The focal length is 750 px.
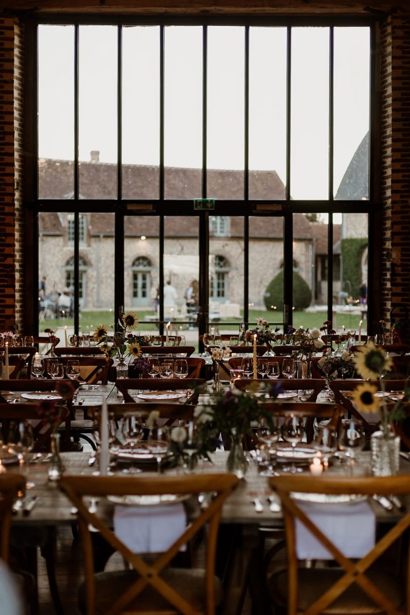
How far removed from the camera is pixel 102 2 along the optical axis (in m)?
9.98

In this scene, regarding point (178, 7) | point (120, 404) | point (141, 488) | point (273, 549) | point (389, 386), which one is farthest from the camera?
point (178, 7)

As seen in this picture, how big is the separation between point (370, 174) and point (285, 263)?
177cm

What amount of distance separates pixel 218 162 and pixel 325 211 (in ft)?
5.56

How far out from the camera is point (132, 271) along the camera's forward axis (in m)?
10.7

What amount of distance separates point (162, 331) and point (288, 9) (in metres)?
4.78

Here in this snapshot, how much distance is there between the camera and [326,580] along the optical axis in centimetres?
267

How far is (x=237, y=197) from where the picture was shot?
1074 centimetres

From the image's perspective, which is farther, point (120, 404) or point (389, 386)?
point (389, 386)

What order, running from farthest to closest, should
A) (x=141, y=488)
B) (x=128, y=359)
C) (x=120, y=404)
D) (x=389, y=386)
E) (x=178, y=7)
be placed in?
(x=178, y=7), (x=128, y=359), (x=389, y=386), (x=120, y=404), (x=141, y=488)

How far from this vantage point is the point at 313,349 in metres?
6.36

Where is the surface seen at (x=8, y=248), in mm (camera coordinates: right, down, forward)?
(-2661, -804, 10125)

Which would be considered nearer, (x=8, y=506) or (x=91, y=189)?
(x=8, y=506)

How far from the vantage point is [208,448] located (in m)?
2.95

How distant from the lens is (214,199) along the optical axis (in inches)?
420

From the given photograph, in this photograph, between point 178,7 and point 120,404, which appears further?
point 178,7

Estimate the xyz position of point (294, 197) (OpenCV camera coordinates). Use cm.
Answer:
(129, -158, 1077)

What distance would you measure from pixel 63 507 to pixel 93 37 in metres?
9.30

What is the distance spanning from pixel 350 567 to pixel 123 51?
31.6 ft

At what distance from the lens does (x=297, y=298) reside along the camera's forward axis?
35.6 feet

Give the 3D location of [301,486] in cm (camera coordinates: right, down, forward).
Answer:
(29, 54, 227)

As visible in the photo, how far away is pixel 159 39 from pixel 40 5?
5.62 feet

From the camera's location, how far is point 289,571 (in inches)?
95.0
